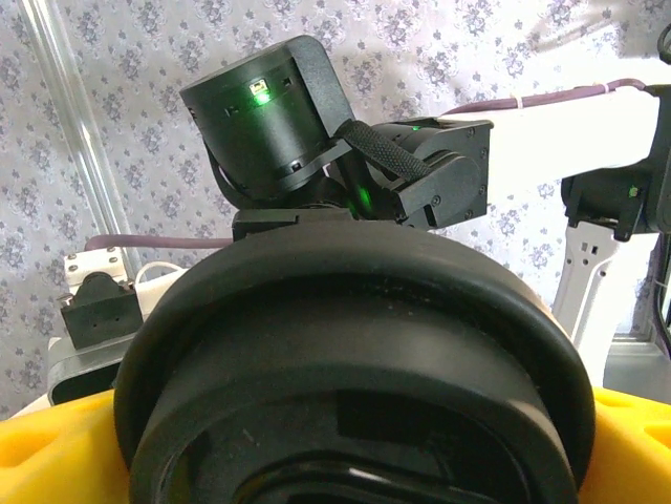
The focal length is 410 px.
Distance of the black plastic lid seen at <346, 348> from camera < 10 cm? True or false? true
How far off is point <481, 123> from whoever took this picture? Relative to the camera, point <481, 123> sits at a depth of 23.8 cm.
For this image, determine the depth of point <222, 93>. The estimated depth of point <222, 93> from the camera is 17.6 cm.
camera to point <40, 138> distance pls The camera sees point <40, 138> at a depth of 69.8 cm.
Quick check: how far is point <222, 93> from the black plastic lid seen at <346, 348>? The black plastic lid seen at <346, 348> lies at a distance from point <222, 93> of about 15.4 cm.
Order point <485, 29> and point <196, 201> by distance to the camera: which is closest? Of point <485, 29> and point <196, 201>, the one in front from the camera's view is point <485, 29>.
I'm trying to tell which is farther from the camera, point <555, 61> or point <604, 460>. Given point <555, 61> and point <604, 460>, the farther one from the lens is point <555, 61>.
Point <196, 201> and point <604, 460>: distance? The actual distance between point <196, 201> and point <604, 460> is close to 81.3 cm.
